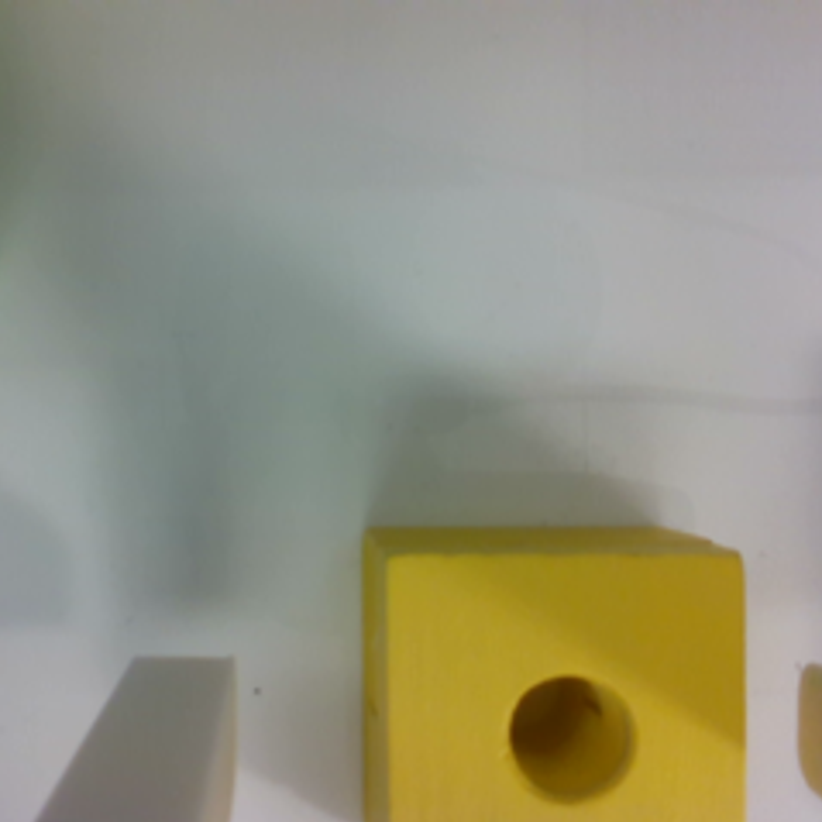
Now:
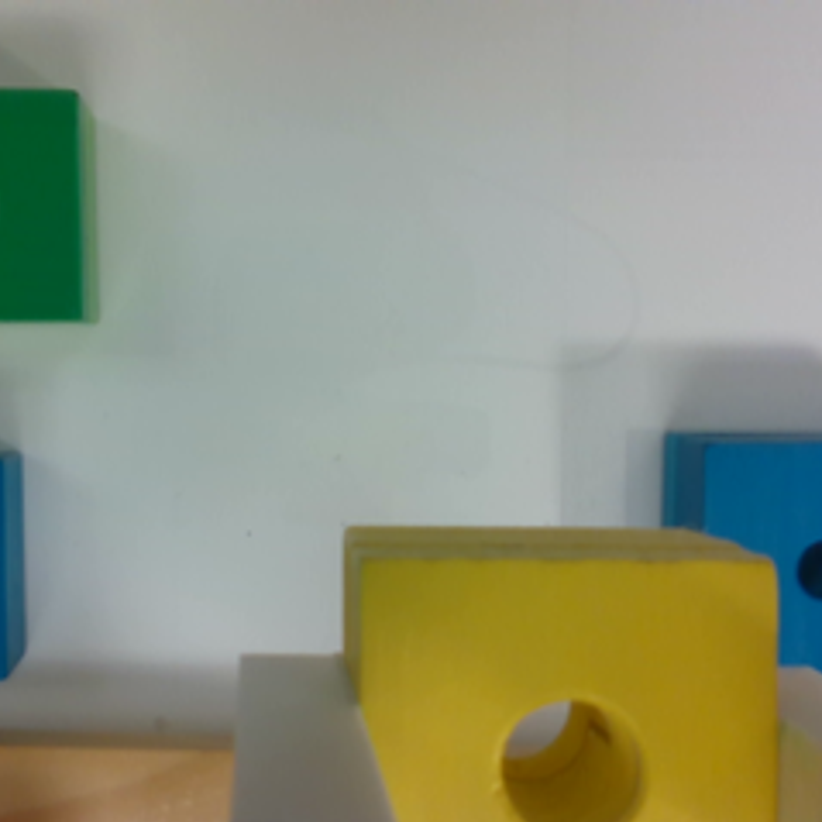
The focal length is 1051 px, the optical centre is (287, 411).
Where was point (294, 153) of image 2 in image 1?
out of view
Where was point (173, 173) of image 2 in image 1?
[111, 40]
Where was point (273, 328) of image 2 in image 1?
[290, 318]
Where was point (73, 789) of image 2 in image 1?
out of view
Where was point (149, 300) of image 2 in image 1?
[69, 269]
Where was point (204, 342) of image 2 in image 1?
[168, 343]
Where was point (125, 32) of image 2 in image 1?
out of view
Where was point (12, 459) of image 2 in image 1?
out of view
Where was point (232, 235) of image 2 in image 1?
[217, 152]
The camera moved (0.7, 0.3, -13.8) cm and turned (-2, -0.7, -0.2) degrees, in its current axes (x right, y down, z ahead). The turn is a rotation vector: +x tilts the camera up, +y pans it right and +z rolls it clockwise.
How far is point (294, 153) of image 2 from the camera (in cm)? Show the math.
Match in image 1: out of view, so can't triangulate
Depth by eye ≈ 30.8 cm
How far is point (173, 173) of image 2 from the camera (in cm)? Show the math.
Match in image 1: (111, 40)
Lens distortion: small
With the camera's turn undone = (111, 40) rotated by (2, 0.7, 0.2) degrees = (123, -2)
Disparity in y = -2 − 173 = -175 px
Pixels from centre = -2 − 411 = -413 px
Depth = (focal length × move down − pixels from centre × move ahead) ÷ disparity = (1051 × 0.3 − (-413) × (-13.8)) ÷ (-175) = (315.3 − 5699.4) ÷ (-175) = -5384.1 ÷ (-175) = 30.8 cm
